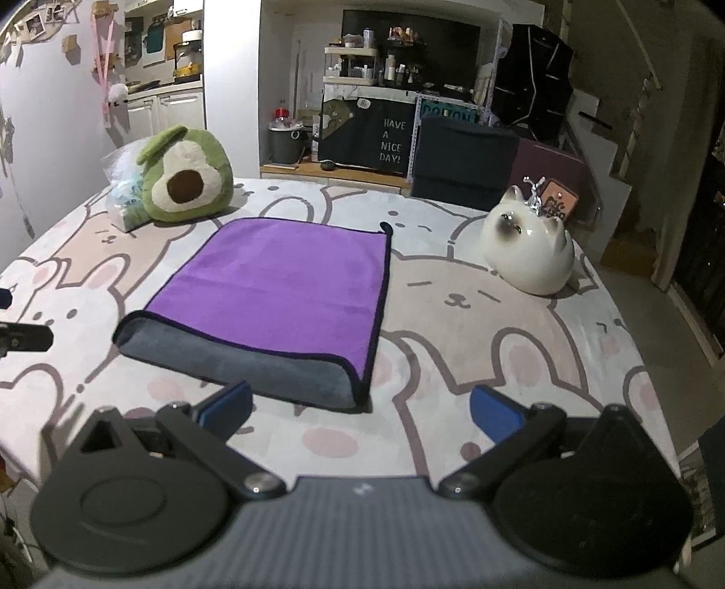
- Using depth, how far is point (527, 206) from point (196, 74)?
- 247.4 centimetres
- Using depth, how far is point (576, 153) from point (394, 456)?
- 225.3 centimetres
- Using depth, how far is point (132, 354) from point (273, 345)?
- 17.0 centimetres
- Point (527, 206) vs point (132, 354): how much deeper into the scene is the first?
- 14.5 centimetres
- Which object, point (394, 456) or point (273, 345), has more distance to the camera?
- Point (273, 345)
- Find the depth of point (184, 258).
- 47.3 centimetres
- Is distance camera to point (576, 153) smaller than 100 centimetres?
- No
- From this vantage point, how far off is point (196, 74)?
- 177.9 centimetres
